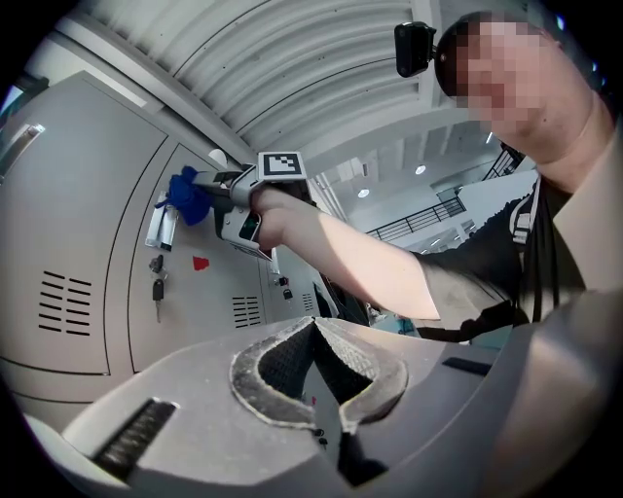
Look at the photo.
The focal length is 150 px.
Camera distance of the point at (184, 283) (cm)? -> It's roughly 18 cm from the lens.
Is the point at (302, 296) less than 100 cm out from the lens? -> yes
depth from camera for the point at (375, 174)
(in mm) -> The depth is 4783 mm.
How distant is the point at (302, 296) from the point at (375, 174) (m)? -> I'd say 5.63 m.
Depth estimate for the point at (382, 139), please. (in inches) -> The depth is 45 in.
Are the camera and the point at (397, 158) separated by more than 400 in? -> no
